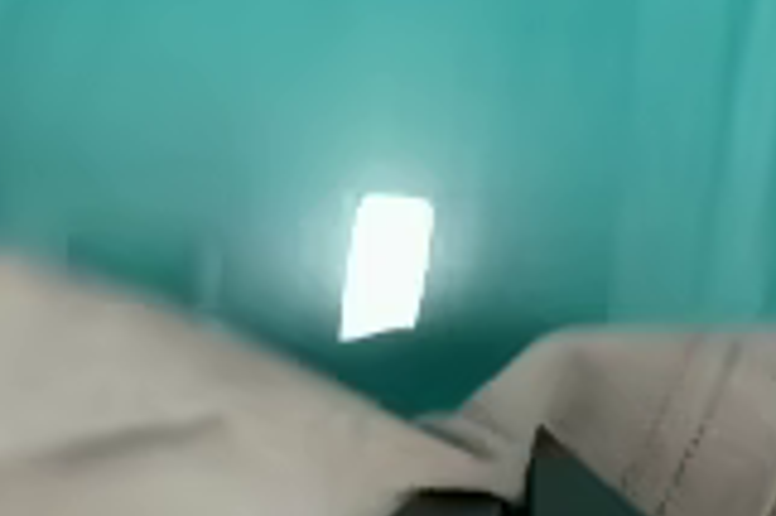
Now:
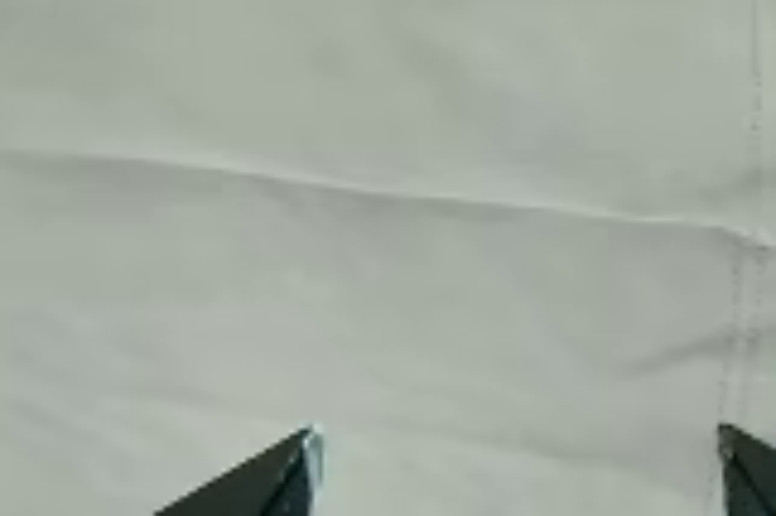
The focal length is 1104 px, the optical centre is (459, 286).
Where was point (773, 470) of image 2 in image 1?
on the gripper
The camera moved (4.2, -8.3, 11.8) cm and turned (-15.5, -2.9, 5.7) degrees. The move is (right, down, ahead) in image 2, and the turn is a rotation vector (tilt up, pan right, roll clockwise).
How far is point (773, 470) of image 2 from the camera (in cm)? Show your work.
In image 1: it moves with the camera, so can't triangulate
Depth ≈ 14.6 cm
